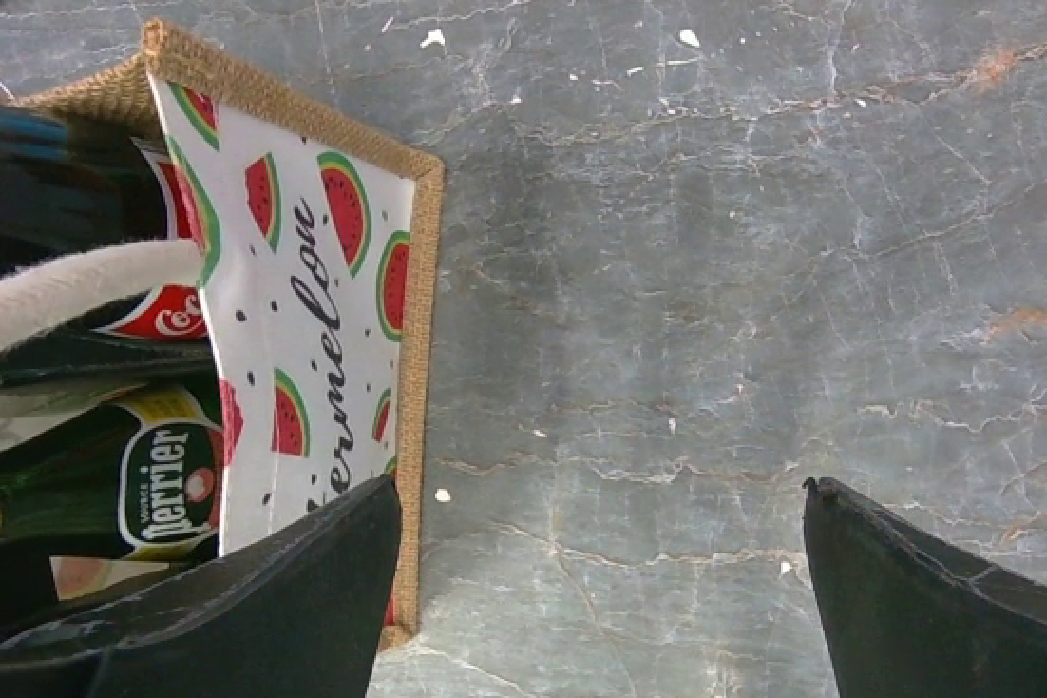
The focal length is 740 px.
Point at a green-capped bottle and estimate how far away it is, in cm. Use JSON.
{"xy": [120, 484], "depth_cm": 21.6}
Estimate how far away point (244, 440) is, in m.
0.20
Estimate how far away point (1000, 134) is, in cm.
29.1
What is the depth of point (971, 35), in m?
0.29
